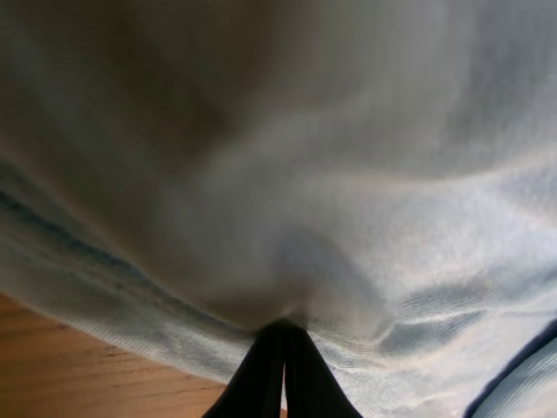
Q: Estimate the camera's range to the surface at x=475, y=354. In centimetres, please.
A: 12.2 centimetres.
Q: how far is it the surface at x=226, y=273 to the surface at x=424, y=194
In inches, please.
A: 1.9 inches.
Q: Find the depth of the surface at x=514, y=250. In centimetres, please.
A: 9.7 centimetres.
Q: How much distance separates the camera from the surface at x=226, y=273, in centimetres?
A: 8.5 centimetres.
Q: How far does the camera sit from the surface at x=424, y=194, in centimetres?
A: 8.3 centimetres.
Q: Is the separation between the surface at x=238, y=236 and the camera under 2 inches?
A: No.
